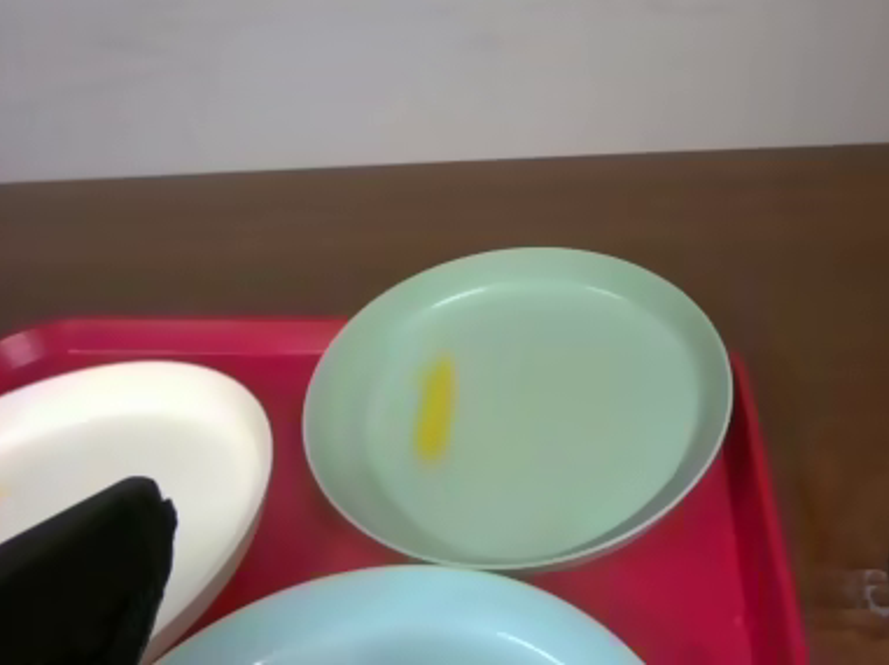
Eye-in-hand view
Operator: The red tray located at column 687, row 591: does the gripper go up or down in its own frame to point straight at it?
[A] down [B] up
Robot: [A]
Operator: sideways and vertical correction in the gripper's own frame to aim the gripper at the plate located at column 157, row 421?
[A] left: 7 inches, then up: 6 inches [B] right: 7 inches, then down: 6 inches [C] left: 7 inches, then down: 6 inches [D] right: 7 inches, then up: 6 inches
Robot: [C]
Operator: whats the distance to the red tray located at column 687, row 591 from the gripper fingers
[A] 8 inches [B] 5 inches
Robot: [A]
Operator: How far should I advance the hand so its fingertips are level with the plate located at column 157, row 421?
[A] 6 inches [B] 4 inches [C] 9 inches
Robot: [C]
